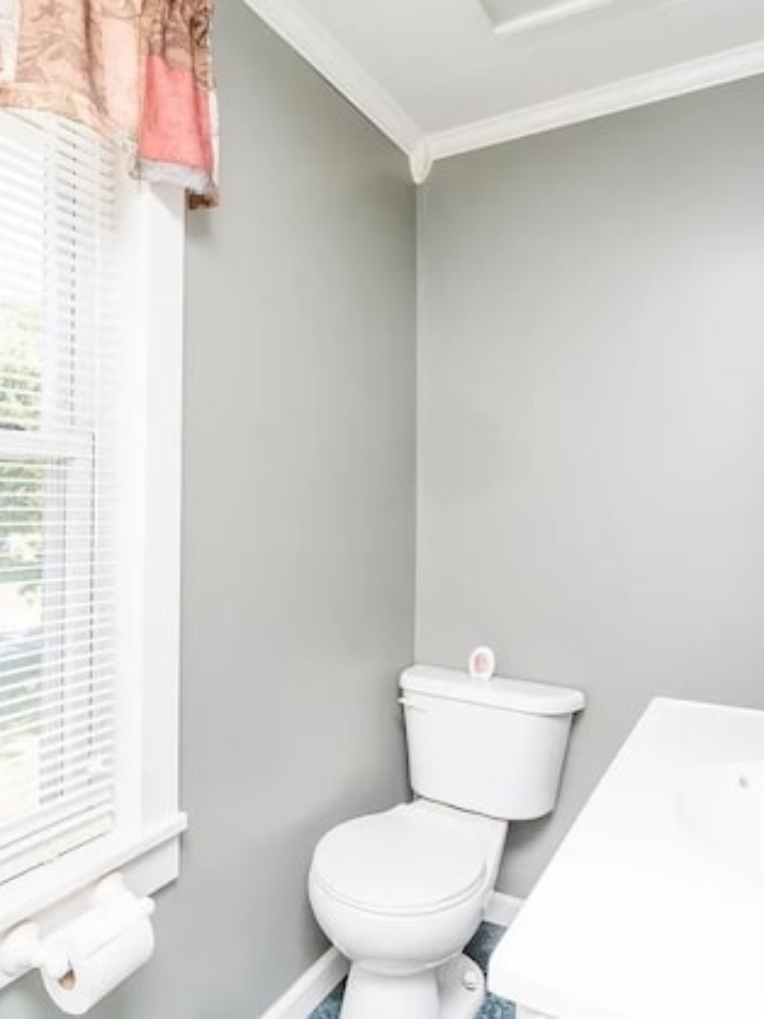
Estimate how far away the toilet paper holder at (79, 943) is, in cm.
110.8
